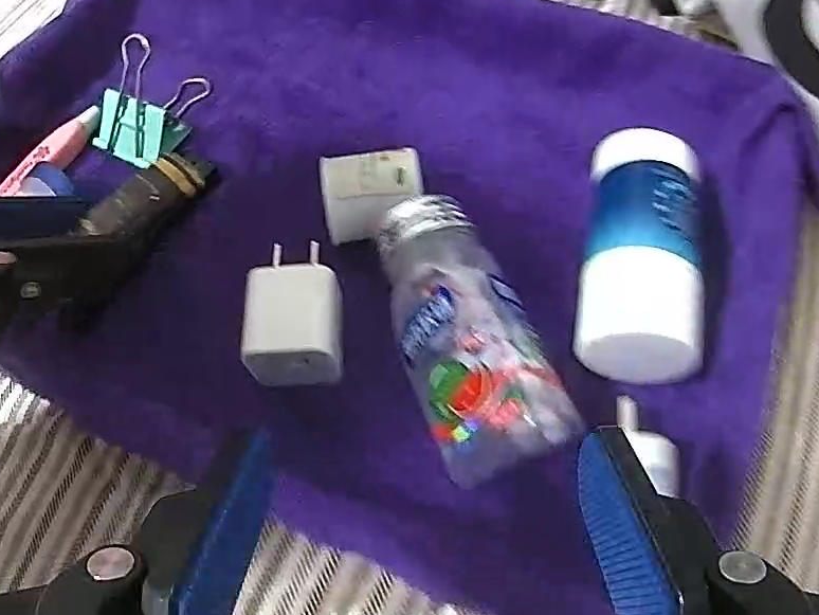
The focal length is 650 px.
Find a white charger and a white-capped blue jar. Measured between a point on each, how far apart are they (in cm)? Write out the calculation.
White charger: pixel (293, 303), depth ≈ 18.5 cm
White-capped blue jar: pixel (639, 284), depth ≈ 17.2 cm
Offset across the image ≈ 9.7 cm
Depth offset = 18.5 − 17.2 = 1.3 cm
Total distance = √(offset across the image² + depth offset²) = √(9.7² + 1.3²) = 9.8 cm
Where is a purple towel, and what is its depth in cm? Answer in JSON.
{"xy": [505, 88], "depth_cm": 25.9}
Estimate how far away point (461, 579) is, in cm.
13.6
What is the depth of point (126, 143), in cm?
25.2
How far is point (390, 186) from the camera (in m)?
0.204
